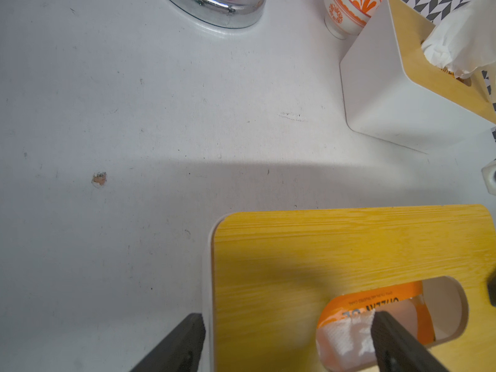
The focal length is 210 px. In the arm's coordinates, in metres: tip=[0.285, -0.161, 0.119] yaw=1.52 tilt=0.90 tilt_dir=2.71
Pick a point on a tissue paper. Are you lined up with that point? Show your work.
Tissue paper: pixel (495, 36)
Spot straight below the gripper: (275, 316)
Gap right in the picture: about 0.230 m
Gap up in the picture: about 0.247 m
Picture right, in the arm's axes = (cos(yaw), sin(yaw)) = (cos(1.52), sin(1.52)) = (0.051, 0.999)
Picture up, in the arm's axes = (-sin(yaw), cos(yaw)) = (-0.999, 0.051)
Move = gap right * picture right + gap up * picture up = 0.230 * (0.051, 0.999) + 0.247 * (-0.999, 0.051) = (-0.235, 0.242) m
New position = tip + move = (0.285, -0.161) + (-0.235, 0.242) = (0.050, 0.081) m
Distance to move = sqrt((-0.235)^2 + 0.242^2) = 0.337 m
Lined up (within 0.02 m)? 0.337 >= 0.02, so no
